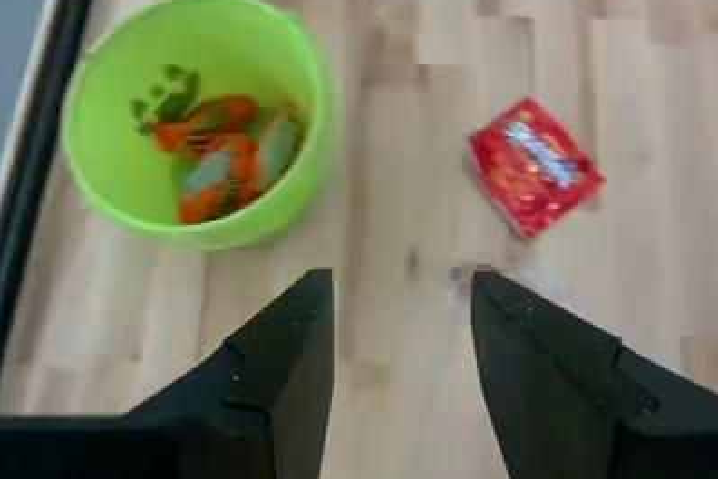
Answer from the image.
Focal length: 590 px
**Question:** Sweeping the red packet at 537,176 closer to the green cup at 220,33: fingers go on which side of the red packet at 537,176, right or left, in the camera view?
[A] left
[B] right
**Answer:** B

**Question:** If the arm must stay on the far side of the green cup at 220,33 from the red packet at 537,176, which side of the green cup at 220,33 should it be on, left or right?
[A] left
[B] right
**Answer:** A

**Question:** When resizing the outline of the red packet at 537,176 to match the green cup at 220,33, would a scale factor below 1 be an error?
[A] no
[B] yes
**Answer:** B

**Question:** If you rotated this photo by 180 degrees, would the red packet at 537,176 be the lower of the two, compared with the green cup at 220,33?
[A] yes
[B] no
**Answer:** B

